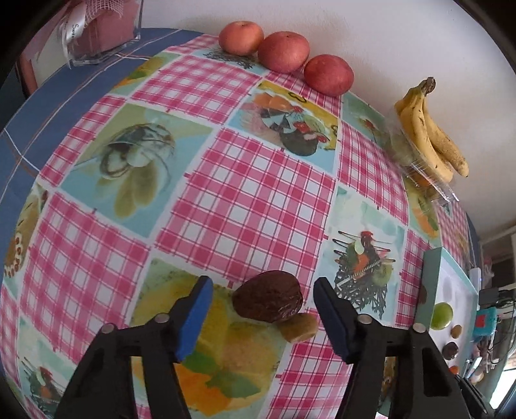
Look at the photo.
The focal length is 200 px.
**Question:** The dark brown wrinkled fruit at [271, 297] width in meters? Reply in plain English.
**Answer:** The span of the dark brown wrinkled fruit at [271, 297] from edge to edge is 0.043 m.

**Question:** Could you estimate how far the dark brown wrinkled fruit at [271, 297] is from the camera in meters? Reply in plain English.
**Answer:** The z-distance from the camera to the dark brown wrinkled fruit at [271, 297] is 0.111 m.

